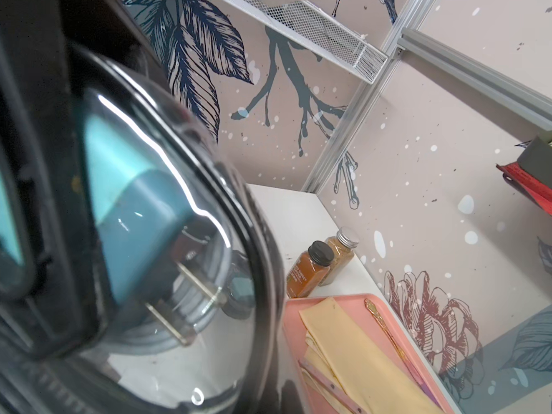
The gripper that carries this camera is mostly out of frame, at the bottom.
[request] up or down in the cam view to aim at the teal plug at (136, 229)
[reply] Up
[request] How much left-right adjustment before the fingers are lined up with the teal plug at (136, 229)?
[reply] Left 31 millimetres
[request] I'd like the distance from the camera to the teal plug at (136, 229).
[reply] 59 millimetres
